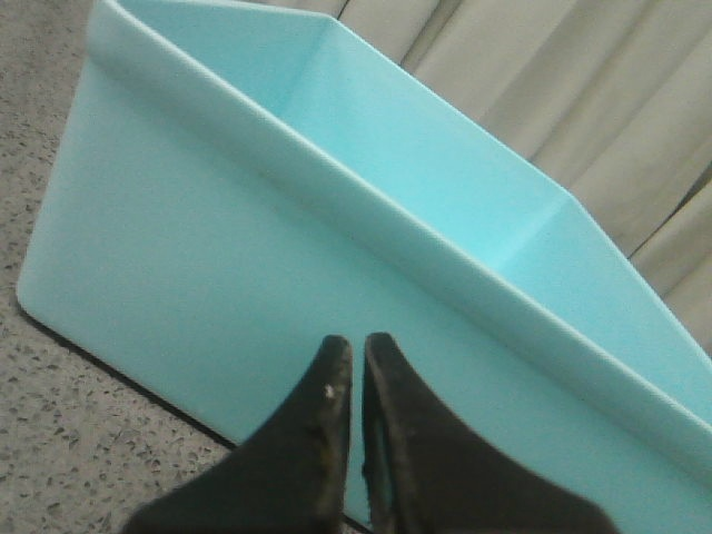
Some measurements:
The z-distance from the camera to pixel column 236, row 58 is 27.1 cm.
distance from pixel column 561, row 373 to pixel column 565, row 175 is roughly 55.0 cm
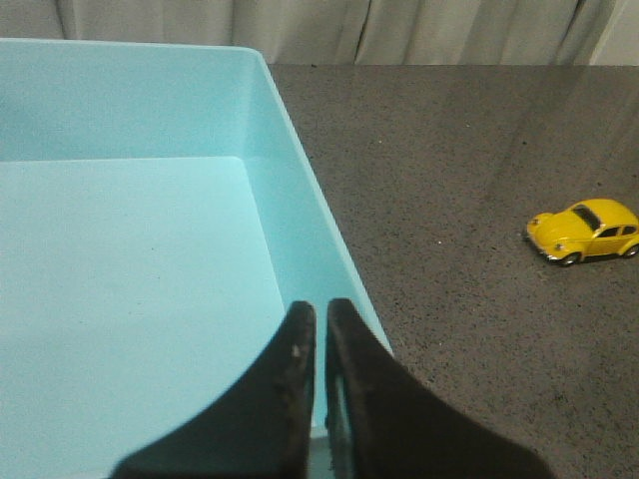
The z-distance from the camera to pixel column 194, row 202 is 39.9 cm.
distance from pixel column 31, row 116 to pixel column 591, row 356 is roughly 44.9 cm
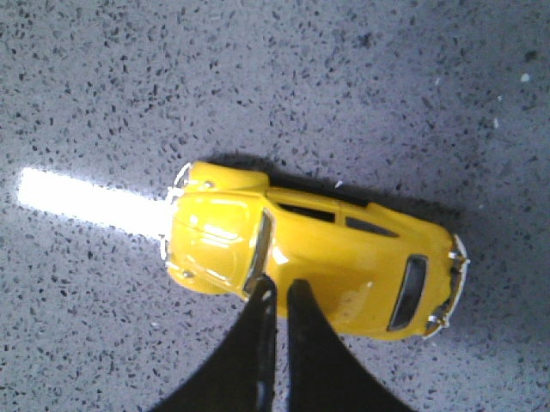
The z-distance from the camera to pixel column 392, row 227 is 14.3 cm.
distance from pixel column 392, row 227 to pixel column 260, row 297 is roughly 6.2 cm
